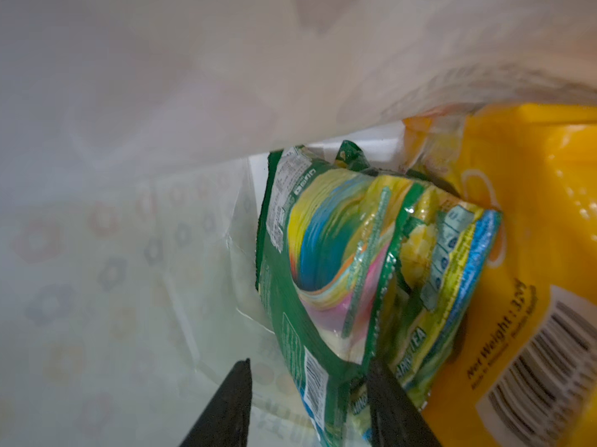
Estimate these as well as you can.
To shift the view from the green packet @ x=325, y=258 toward the yellow-orange packet @ x=594, y=228, should the camera pan left or right?
Options: left | right
right

Swiping the yellow-orange packet @ x=594, y=228 toward the gripper: left or right, from the camera's view?
Options: right | left
left

